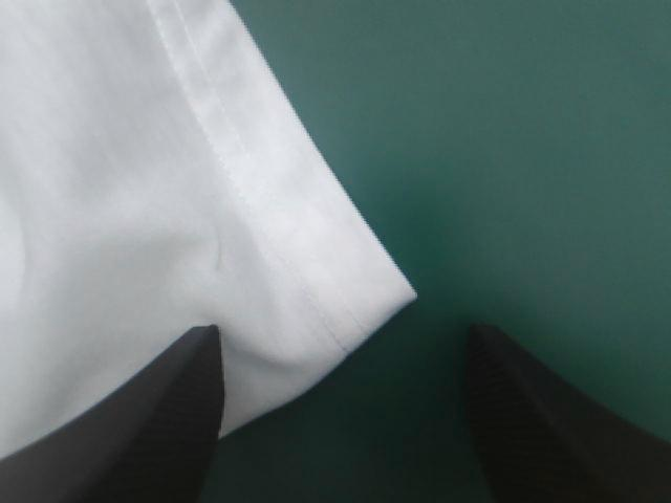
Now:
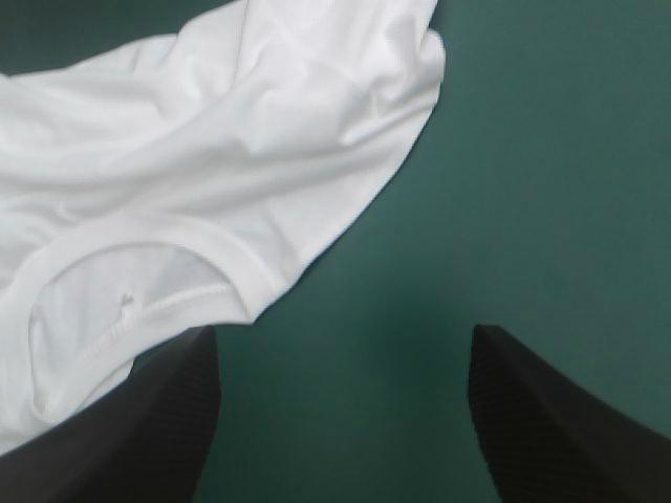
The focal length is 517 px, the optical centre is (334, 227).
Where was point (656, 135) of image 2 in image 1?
out of view
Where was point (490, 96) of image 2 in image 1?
out of view
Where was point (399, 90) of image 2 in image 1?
out of view
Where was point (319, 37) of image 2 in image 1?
out of view
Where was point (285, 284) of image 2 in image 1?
out of view
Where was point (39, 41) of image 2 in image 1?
out of view
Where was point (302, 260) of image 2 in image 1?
out of view
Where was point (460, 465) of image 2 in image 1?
out of view
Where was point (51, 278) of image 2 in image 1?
out of view
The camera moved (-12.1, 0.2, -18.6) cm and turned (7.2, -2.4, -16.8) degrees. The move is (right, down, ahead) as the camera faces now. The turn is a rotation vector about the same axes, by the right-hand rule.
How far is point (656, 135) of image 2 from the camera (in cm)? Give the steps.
Same point in image 1: out of view, so can't triangulate
Estimated depth: about 32.2 cm
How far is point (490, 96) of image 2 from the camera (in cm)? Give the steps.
Same point in image 1: out of view, so can't triangulate
Estimated depth: about 34.2 cm
